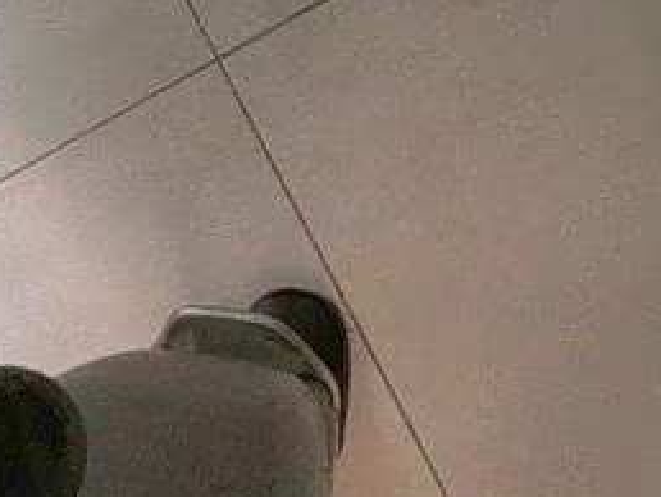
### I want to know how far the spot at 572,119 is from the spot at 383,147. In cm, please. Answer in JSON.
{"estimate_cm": 10.9}

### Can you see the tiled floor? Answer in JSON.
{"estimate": true}

